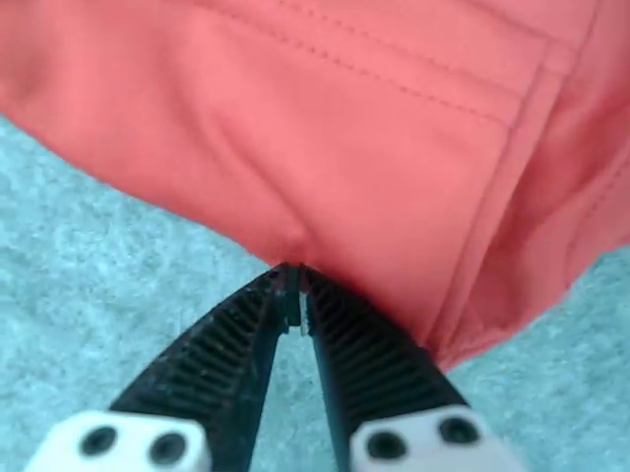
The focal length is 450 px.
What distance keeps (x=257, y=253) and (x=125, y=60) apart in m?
0.06

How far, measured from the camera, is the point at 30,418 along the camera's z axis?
0.15m

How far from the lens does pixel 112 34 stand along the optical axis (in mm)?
103

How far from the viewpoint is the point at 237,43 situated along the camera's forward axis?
10.2cm

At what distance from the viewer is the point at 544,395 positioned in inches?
6.02

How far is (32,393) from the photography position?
15.0 cm

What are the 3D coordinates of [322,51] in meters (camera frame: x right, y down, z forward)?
(0.003, -0.041, 0.102)

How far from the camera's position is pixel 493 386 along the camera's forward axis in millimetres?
151

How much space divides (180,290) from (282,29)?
3.08 inches

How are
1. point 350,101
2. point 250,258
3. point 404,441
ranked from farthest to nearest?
point 250,258 → point 350,101 → point 404,441

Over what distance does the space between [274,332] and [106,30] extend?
0.08 meters

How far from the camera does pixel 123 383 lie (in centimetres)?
14.8

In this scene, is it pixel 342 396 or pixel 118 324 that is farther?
pixel 118 324

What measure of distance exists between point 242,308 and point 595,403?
13.0 centimetres

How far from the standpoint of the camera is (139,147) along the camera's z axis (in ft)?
0.37

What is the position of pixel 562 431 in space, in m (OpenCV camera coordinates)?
(0.091, 0.073, 0.160)

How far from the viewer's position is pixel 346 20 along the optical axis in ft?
0.33

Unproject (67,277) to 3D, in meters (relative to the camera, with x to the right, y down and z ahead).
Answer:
(-0.071, 0.014, 0.132)

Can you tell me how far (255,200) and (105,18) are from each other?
5.4cm

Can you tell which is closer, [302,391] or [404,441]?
[404,441]

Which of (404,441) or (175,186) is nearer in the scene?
(404,441)

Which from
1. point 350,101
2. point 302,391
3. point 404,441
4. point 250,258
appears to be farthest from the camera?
point 302,391
